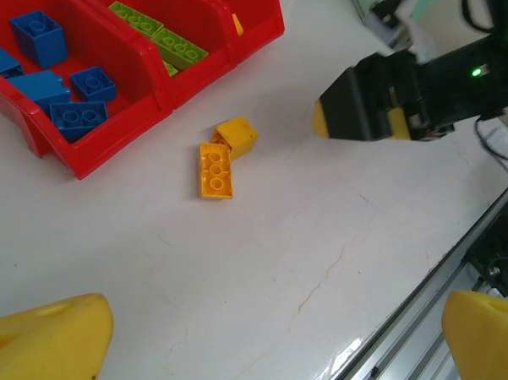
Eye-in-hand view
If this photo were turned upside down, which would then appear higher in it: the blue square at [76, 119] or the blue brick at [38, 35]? The blue square.
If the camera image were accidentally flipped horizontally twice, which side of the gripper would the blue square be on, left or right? Left.
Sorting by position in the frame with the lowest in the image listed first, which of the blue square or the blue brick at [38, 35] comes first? The blue square.
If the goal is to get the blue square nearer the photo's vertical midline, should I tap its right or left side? Left.
